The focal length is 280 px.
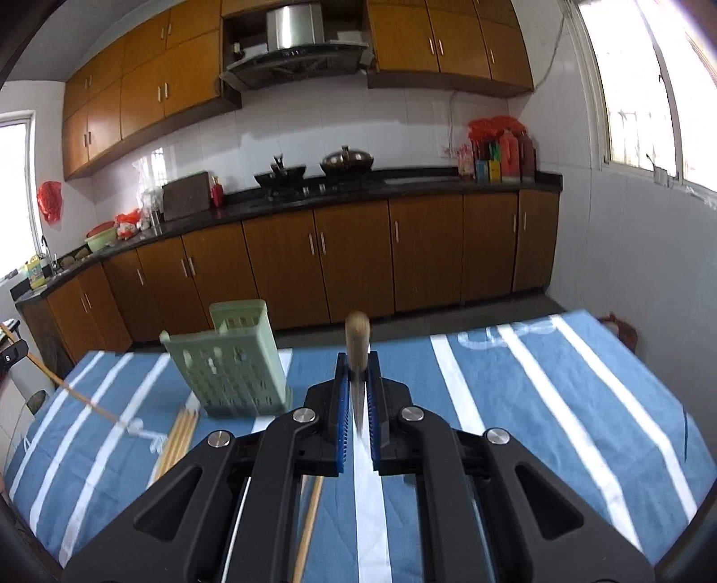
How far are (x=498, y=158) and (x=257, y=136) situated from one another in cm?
167.3

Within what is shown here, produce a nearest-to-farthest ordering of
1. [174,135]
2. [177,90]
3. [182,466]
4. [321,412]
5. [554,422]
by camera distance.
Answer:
1. [182,466]
2. [321,412]
3. [554,422]
4. [177,90]
5. [174,135]

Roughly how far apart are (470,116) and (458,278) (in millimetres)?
1268

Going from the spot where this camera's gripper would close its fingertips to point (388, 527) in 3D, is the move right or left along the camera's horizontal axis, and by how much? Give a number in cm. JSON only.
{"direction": "right", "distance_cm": 2.8}

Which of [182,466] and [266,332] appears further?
[266,332]

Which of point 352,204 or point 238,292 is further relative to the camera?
point 238,292

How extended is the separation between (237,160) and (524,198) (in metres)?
1.903

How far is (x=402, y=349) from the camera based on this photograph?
447 millimetres

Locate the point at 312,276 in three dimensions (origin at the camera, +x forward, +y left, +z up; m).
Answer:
(1.484, 0.247, 0.080)

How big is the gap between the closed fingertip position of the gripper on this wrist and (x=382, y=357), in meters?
0.314

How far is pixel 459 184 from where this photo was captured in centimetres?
145.4

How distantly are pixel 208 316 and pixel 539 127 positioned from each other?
8.363ft

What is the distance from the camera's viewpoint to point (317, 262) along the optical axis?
1453mm

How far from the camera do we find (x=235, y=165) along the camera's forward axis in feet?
5.518

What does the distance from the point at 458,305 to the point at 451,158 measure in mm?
1070

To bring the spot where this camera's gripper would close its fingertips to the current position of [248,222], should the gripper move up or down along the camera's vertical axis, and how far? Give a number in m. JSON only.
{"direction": "up", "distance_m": 0.392}

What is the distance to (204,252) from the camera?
4.448 ft

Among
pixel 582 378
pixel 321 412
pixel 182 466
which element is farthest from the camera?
pixel 582 378

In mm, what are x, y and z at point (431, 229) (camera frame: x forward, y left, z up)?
(1430, -395, 330)

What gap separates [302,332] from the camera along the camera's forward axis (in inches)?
65.10

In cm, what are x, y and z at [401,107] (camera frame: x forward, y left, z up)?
(162.0, -30.1, 128.5)

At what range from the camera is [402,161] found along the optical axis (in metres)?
1.787

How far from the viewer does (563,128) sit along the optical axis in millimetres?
1155

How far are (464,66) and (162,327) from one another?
2.598 m

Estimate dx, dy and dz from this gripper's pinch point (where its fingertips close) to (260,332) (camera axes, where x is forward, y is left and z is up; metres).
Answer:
(0.147, 0.104, -0.006)

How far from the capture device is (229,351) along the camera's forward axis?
0.279 m
